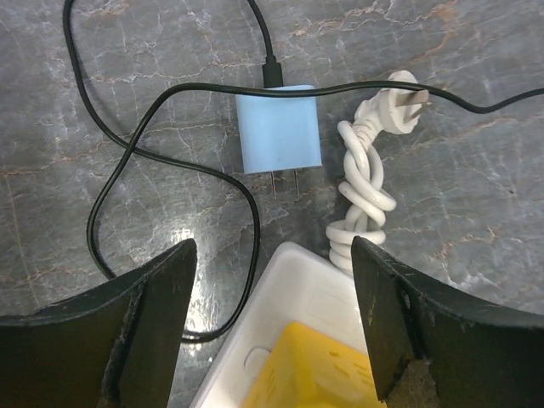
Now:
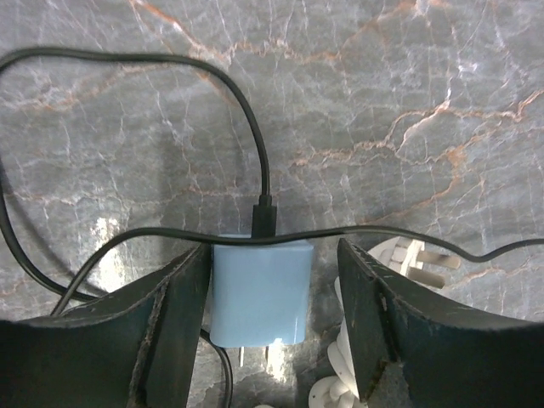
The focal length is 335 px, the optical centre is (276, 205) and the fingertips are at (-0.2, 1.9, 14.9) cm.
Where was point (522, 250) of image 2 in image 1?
[534, 98]
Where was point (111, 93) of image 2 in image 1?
out of view
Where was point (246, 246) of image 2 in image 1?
[260, 95]
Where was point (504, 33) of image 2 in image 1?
out of view
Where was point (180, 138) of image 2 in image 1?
[202, 24]
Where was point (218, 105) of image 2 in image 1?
out of view
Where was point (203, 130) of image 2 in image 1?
[218, 16]
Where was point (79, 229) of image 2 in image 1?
[136, 101]
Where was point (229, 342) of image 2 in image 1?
[256, 167]
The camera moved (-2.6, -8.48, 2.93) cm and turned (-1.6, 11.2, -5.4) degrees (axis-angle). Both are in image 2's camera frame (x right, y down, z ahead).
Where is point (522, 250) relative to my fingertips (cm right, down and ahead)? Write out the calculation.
Same point in image 1: (534, 98)
Lens distortion: small
Without the rotation = (534, 98) rotated by (1.6, -11.2, 5.4) degrees = (452, 120)
Shift in y = 120 − 250 = -130 px
Pixels from centre = 120 − 205 = -85 px
Depth = (focal length × move down − pixels from centre × move ahead) / shift = (335 × (-8.48) − (-85) × 2.93) / (-130) = (-2840.8 − (-249.05)) / (-130) = -2591.75 / (-130) = 19.9 cm
Right of the camera ≈ 14.8 cm
Down from the camera ≈ 2.7 cm
Offset = (right, down, depth) − fingertips = (14.8, 2.7, 19.9) − (-0.2, 1.9, 14.9) = (15.0, 0.8, 5.0) cm
Is that point where the fingertips would close? no
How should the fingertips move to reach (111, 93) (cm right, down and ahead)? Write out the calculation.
Same point in image 1: out of view, so can't triangulate
Estimated depth ≈ 13.9 cm
Right of the camera = (x − centre x) × depth / focal length = (111 − 276) × 13.9 / 335 = -6.8 cm
Down from the camera = (y − centre y) × depth / focal length = (93 − 205) × 13.9 / 335 = -4.6 cm
Offset = (right, down, depth) − fingertips = (-6.8, -4.6, 13.9) − (-0.2, 1.9, 14.9) = (-6.6, -6.5, -1.0) cm
Is that point where the fingertips would close? no
